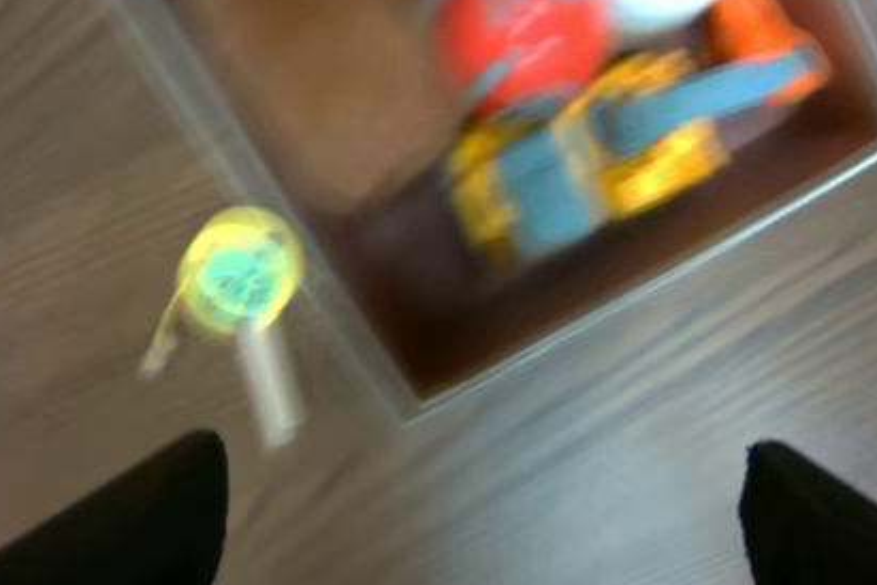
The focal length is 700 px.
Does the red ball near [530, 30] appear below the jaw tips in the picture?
nope
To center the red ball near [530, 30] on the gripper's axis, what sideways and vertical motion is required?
right 1.3 centimeters / up 3.0 centimeters
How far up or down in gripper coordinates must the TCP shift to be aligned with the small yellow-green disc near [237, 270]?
down 8.4 centimeters
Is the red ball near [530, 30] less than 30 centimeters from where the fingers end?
yep
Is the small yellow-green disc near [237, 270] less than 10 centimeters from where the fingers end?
nope
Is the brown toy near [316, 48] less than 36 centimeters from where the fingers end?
yep
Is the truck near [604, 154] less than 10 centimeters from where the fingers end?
nope
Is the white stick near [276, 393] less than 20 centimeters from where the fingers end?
nope
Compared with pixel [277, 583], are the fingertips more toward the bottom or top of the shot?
top
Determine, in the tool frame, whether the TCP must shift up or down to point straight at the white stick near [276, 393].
down
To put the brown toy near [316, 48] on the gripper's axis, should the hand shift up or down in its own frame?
up
